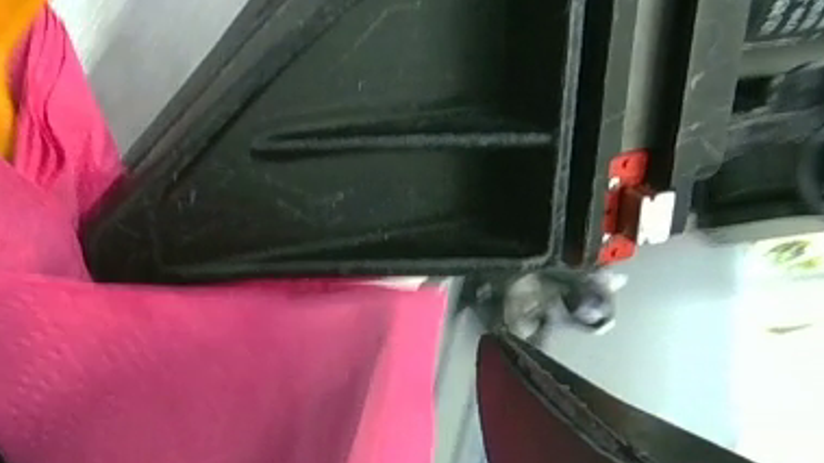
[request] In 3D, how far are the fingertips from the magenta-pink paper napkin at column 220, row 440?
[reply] 0.017 meters
